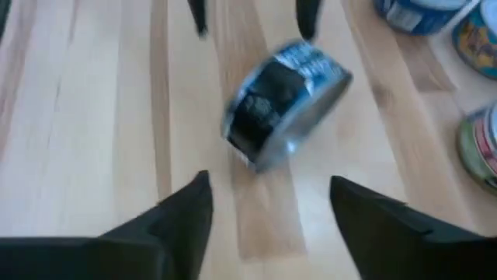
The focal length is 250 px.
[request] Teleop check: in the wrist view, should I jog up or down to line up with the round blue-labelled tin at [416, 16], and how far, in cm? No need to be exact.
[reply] 8 cm up in the wrist view.
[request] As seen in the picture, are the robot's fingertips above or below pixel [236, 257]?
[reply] In the picture, the robot's fingertips are above pixel [236, 257].
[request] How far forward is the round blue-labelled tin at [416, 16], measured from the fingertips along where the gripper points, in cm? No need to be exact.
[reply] The round blue-labelled tin at [416, 16] is 17 cm ahead.
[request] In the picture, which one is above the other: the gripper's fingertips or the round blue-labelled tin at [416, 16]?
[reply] The round blue-labelled tin at [416, 16] appears above the gripper's fingertips in the picture.
